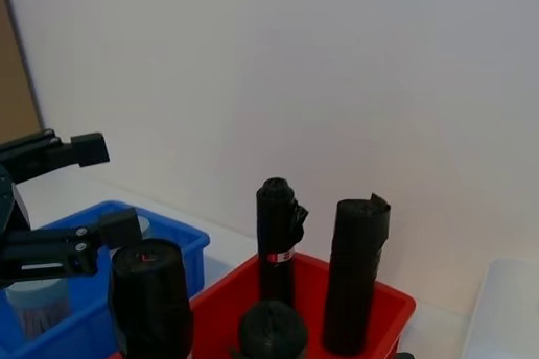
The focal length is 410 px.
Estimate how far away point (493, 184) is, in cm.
41.4
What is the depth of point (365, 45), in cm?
42.8
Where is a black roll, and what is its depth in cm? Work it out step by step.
Location: (362, 220)
Opposite edges: (330, 271), (375, 277)
Apparent size = √((375 − 330)² + (277 − 271)²) = 45 px
Real size ≈ 4.1 cm
Depth = focal length × real size / apparent size = 410 × 4.1 / 45 = 37.4 cm
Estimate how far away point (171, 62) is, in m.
0.576
